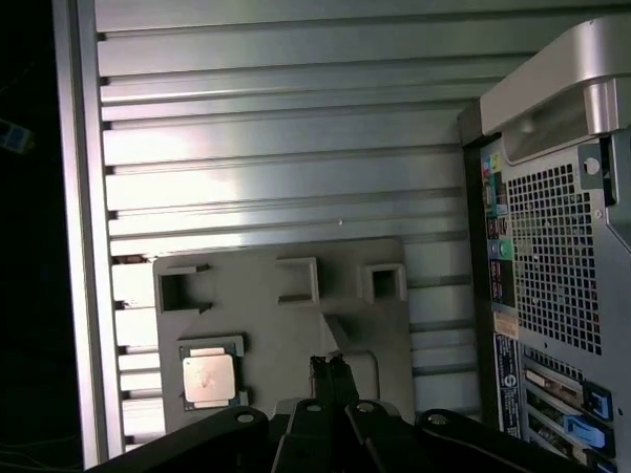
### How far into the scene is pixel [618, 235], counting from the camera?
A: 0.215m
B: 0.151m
A: 0.215m

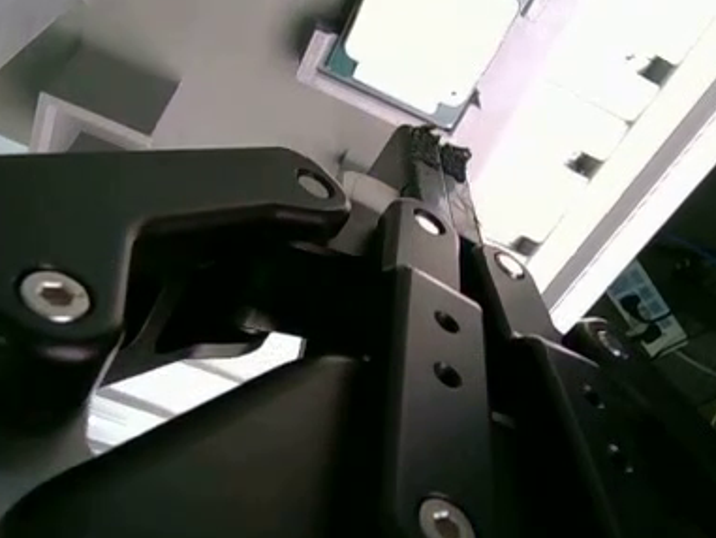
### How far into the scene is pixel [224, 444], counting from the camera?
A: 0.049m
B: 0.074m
B: 0.074m

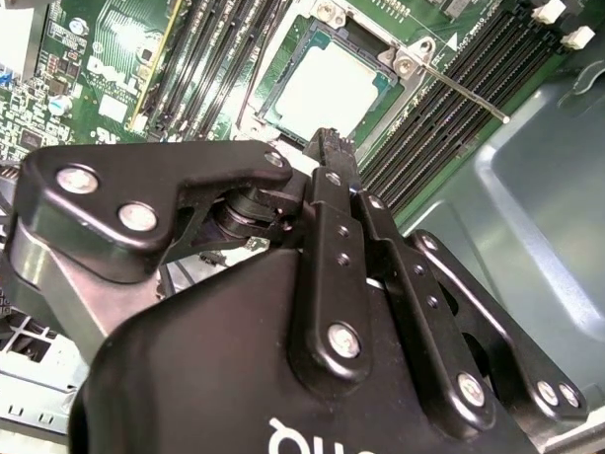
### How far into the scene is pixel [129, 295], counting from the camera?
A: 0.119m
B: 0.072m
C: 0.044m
B: 0.072m

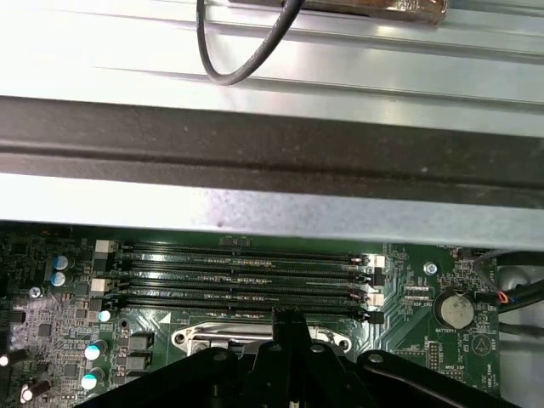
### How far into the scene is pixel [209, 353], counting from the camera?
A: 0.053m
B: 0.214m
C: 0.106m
C: 0.106m

